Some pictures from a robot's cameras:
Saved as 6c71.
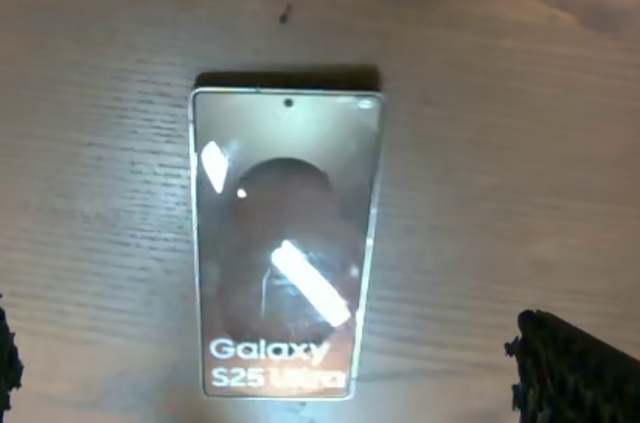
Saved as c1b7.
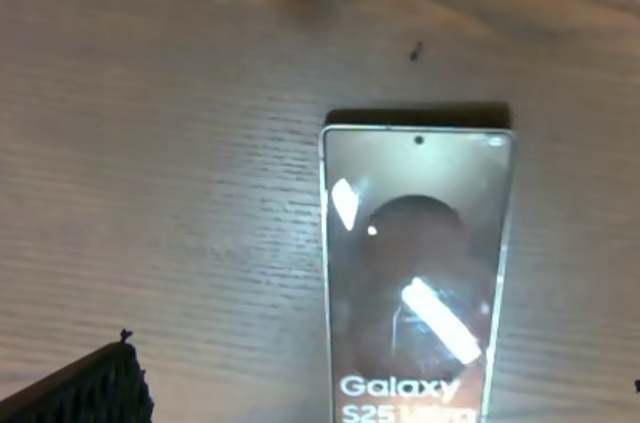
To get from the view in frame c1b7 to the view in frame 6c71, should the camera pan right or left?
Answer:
Right
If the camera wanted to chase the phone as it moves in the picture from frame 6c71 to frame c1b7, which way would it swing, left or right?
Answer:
Right
